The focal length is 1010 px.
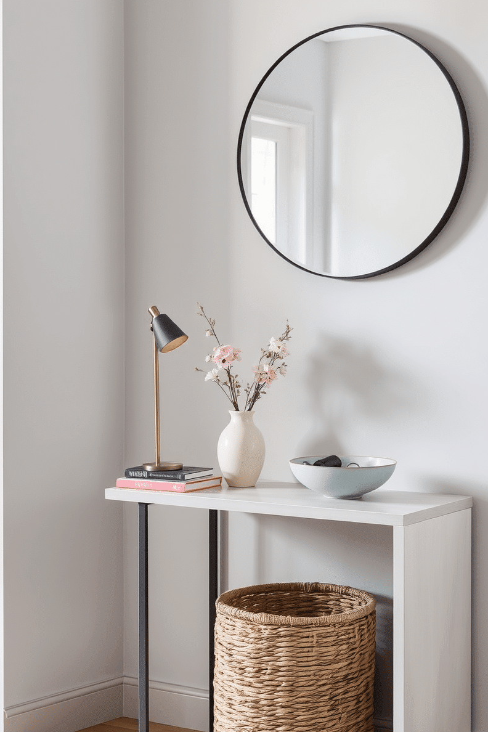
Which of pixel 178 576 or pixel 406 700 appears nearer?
pixel 406 700

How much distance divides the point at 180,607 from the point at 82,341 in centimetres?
81

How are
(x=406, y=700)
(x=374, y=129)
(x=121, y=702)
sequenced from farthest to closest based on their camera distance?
1. (x=121, y=702)
2. (x=374, y=129)
3. (x=406, y=700)

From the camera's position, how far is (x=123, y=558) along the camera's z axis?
301cm

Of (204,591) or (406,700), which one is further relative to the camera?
(204,591)

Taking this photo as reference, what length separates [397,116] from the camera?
2494mm

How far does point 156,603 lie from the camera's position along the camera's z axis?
2.94 m

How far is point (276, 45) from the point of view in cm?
272

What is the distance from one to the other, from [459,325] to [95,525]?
1.21 meters

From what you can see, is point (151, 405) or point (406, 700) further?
point (151, 405)

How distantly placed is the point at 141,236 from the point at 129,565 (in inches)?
38.4

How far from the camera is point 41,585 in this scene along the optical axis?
2.74 m

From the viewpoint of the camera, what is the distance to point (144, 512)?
2448 millimetres

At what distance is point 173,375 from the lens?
291 centimetres

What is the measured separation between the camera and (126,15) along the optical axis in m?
3.01

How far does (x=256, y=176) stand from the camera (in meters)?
2.73

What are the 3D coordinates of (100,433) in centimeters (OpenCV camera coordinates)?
(-42, 20, 294)

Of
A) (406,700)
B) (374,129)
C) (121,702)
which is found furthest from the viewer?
(121,702)

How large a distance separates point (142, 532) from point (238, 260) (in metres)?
0.80

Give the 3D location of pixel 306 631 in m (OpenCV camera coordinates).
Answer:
(0.14, 0.59, 2.25)

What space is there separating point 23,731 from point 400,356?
1390mm

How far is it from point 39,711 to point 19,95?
1.65 metres

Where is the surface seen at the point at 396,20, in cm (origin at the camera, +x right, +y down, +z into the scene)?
(38, -86, 252)
